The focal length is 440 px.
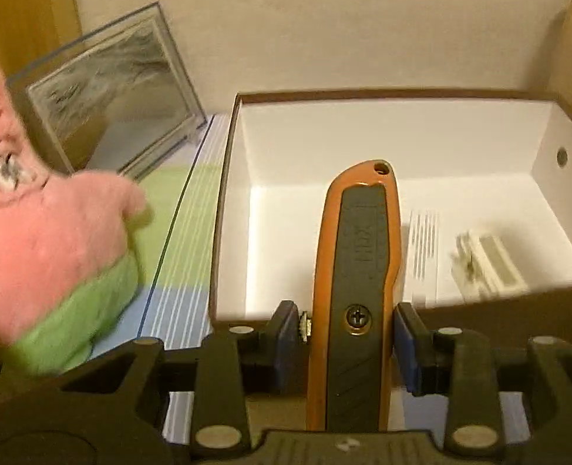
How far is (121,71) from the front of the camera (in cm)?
44.6

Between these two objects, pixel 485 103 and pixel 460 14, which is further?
pixel 460 14

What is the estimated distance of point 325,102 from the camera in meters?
0.40

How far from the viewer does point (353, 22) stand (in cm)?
49.6

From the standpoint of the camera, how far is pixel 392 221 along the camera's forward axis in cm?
16.1

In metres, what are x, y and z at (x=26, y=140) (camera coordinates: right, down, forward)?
(-0.215, -0.070, 0.308)

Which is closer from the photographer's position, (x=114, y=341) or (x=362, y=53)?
(x=114, y=341)

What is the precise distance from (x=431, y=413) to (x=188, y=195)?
33.3 centimetres

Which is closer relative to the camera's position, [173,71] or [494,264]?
[494,264]

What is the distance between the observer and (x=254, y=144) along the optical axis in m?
0.44

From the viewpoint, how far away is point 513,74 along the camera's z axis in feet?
1.75

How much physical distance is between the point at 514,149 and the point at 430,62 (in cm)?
17.6

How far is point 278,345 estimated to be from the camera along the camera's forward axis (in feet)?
0.37

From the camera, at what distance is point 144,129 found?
48.8 centimetres

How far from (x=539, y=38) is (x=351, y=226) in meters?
0.53

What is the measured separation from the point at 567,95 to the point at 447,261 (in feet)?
0.82

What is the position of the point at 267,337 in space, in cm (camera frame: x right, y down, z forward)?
(-0.5, 2.8, 11.3)

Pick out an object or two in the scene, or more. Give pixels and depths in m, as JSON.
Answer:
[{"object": "pink star plush", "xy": [19, 231], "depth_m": 0.262}, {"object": "brown box", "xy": [536, 320], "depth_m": 0.246}]
